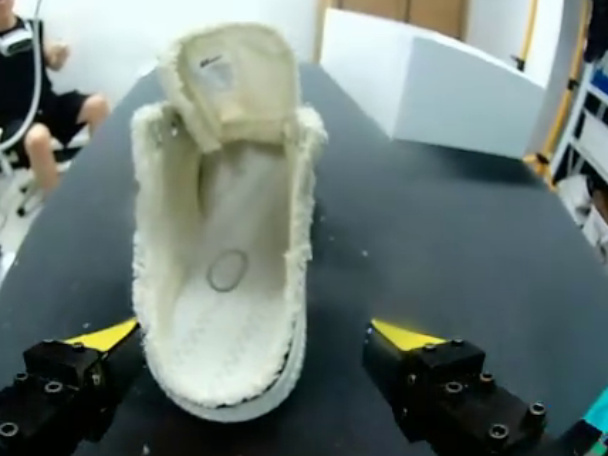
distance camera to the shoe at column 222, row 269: 0.174 m
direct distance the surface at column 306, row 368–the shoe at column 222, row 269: 0.076 m
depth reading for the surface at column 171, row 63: 0.131 m
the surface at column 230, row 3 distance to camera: 1.098 m
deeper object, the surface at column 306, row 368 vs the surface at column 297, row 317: The surface at column 306, row 368
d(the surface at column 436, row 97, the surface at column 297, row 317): 0.334 m
